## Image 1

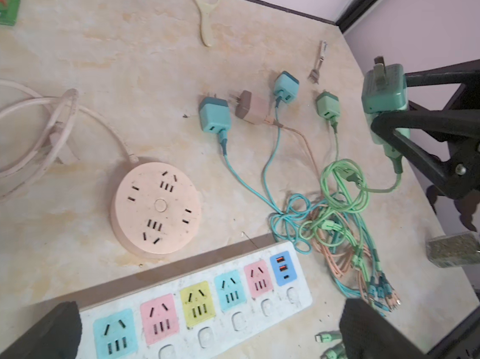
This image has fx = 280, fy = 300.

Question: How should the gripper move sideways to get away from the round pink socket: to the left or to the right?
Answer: right

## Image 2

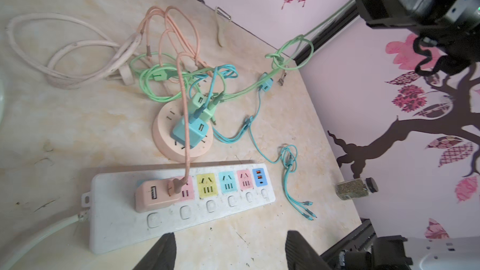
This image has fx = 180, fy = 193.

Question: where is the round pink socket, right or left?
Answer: left

